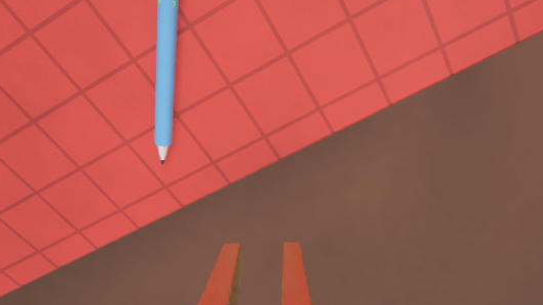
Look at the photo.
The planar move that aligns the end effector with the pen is 5.2 cm left and 2.8 cm up.
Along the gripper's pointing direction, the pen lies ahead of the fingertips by 11.7 cm.
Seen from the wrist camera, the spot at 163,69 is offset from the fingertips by 5.5 cm left.
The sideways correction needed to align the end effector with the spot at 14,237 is 17.5 cm left.
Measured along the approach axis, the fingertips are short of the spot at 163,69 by 11.7 cm.
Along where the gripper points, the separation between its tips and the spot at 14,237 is 12.9 cm.
